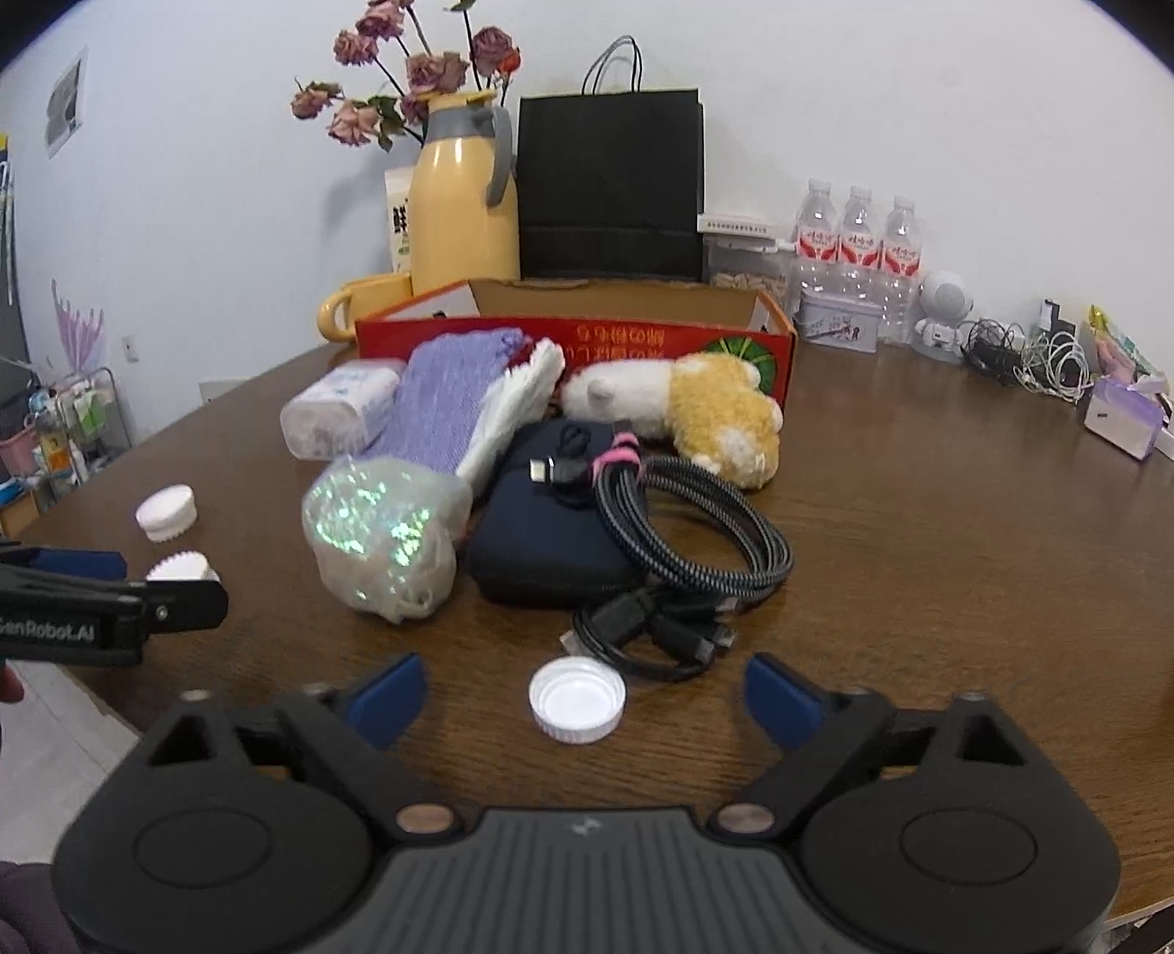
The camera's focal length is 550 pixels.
Query: I need the width of the upturned cap. Report lengths in inches.
Result: 1.2
Query: How far away from the viewer does the upturned cap sit, in inches?
Result: 6.6
Query: Calculate the distance from the red box at (771, 343) to the table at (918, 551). Report lengths in inches.
Result: 6.7
Query: Ranking the table and the red box by distance from the camera, which comes out farther?
Result: red box
